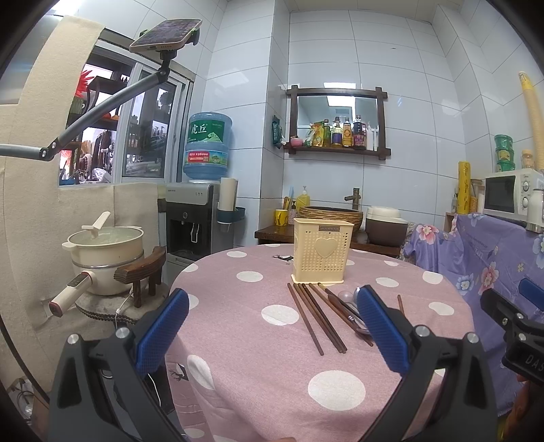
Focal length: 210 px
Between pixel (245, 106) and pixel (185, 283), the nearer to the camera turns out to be pixel (185, 283).
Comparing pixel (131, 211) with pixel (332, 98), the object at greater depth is pixel (332, 98).
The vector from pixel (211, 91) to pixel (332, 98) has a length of 35.2 in.
